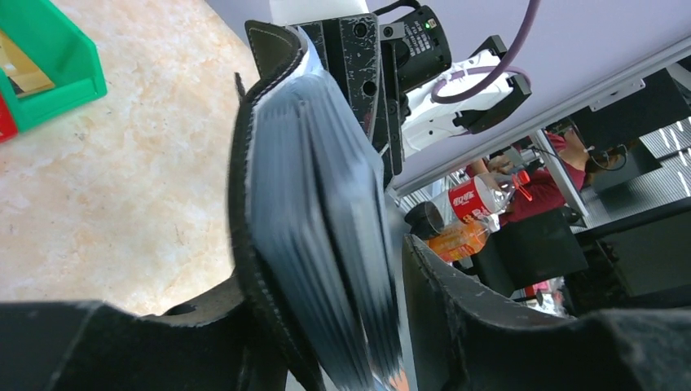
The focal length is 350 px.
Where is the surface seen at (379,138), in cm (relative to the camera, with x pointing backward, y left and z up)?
(-22.1, -1.8, 3.6)

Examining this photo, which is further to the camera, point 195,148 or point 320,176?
point 195,148

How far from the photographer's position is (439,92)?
0.405 m

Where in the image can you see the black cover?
(239,204)

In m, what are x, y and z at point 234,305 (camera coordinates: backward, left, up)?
(-0.075, 0.025, -0.024)

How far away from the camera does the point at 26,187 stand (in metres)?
0.381

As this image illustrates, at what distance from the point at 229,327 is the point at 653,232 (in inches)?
211.27

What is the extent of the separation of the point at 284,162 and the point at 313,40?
140 mm

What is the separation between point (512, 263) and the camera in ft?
8.895

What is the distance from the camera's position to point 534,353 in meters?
0.046

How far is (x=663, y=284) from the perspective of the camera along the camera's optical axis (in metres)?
3.869

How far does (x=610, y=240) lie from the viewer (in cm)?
430.4

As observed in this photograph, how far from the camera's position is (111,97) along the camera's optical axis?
49.8cm

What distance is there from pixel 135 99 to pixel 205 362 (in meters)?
0.586

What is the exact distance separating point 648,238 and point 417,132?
491.4 centimetres

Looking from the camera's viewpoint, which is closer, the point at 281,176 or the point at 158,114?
the point at 281,176

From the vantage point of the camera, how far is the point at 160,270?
1.477 ft

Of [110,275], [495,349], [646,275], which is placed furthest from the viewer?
[646,275]
